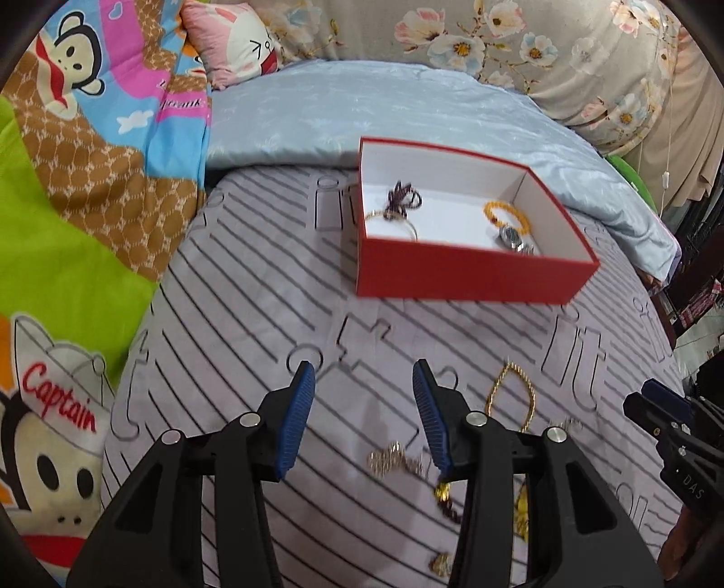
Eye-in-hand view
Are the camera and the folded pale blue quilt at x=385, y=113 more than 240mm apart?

Yes

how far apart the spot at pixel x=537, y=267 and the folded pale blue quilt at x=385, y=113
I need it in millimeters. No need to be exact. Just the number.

396

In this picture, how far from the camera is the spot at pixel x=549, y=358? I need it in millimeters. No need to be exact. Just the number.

202

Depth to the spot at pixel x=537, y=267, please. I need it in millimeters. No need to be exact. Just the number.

191

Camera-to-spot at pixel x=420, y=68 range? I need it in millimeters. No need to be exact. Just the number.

759

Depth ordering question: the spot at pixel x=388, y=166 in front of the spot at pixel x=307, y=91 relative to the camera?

Yes

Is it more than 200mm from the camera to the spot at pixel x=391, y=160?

Yes

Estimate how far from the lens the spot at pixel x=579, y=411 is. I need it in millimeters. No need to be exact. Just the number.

173

